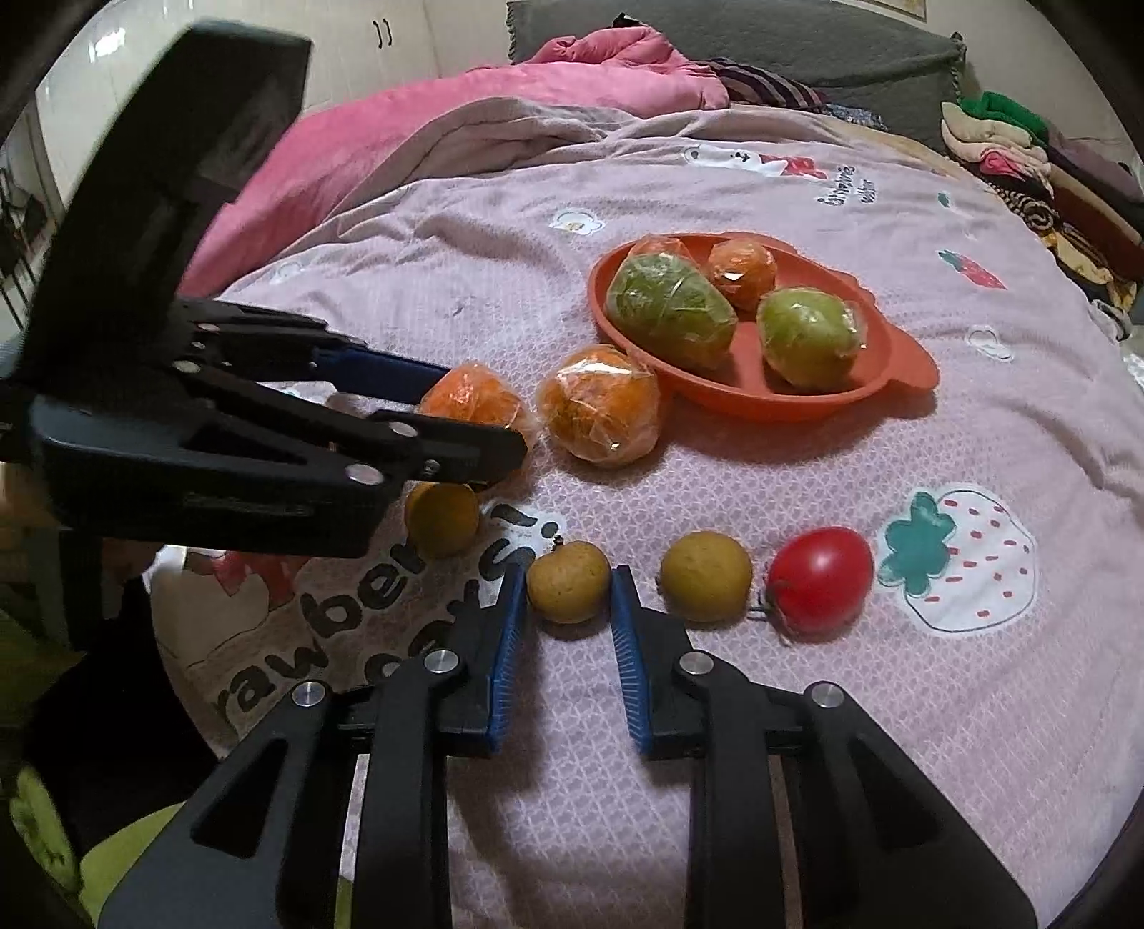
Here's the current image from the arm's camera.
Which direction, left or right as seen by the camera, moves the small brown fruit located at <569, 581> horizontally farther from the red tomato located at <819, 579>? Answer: left
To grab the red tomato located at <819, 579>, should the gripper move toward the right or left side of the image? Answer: right
